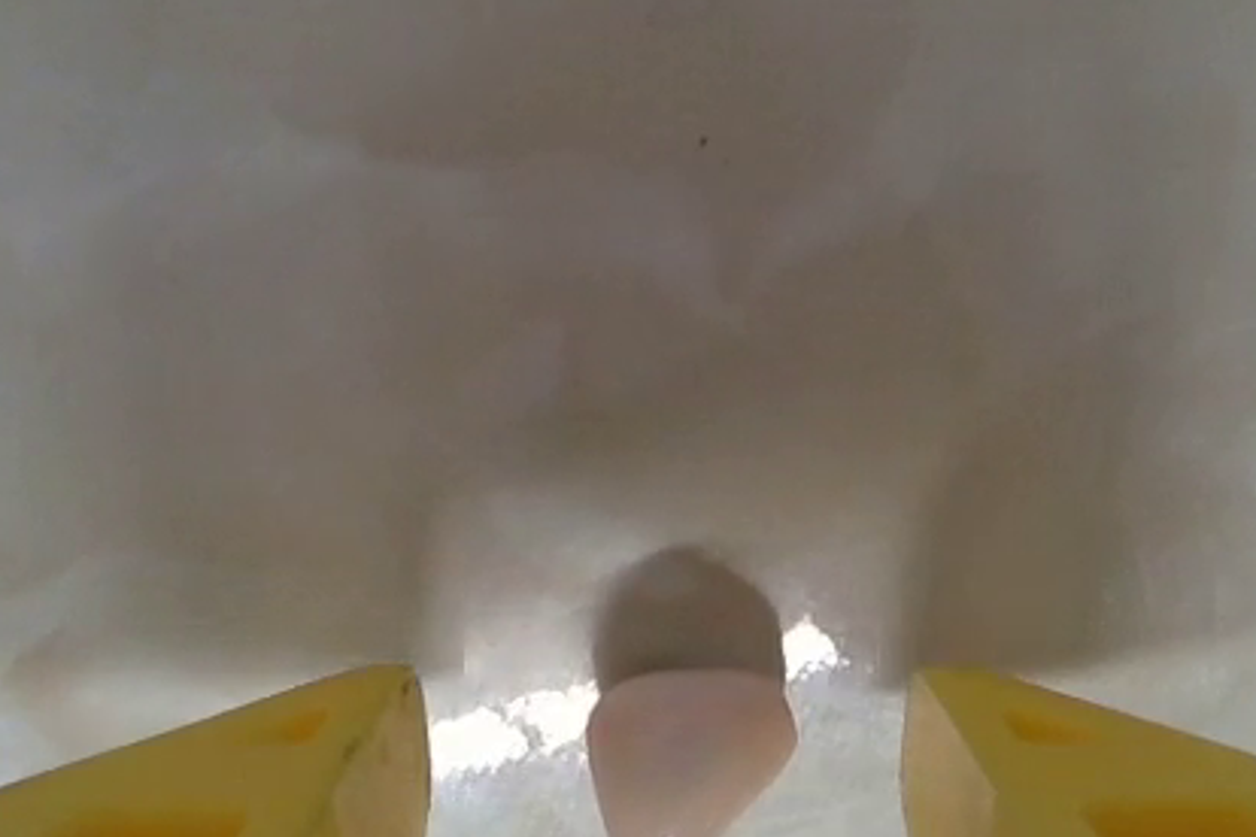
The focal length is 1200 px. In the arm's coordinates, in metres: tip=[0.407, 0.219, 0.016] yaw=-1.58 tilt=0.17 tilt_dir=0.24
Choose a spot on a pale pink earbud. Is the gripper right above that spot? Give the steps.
Pale pink earbud: pixel (684, 741)
Spot straight below the gripper: (667, 714)
Offset right in the image ≈ 0.001 m
Offset up in the image ≈ -0.002 m
Image right, in the arm's axes = (cos(yaw), sin(yaw)) = (cos(-1.58), sin(-1.58)) = (-0.009, -1.000)
Image up, in the arm's axes = (-sin(yaw), cos(yaw)) = (1.000, -0.009)
Move = offset right * image right + offset up * image up = 0.001 * (-0.009, -1.000) + (-0.002) * (1.000, -0.009) = (-0.002, -0.001) m
New position = tip + move = (0.407, 0.219) + (-0.002, -0.001) = (0.405, 0.218) m
Distance to move = sqrt((-0.002)^2 + (-0.001)^2) = 0.002 m
Lined up (within 0.02 m)? 0.002 < 0.02, so yes
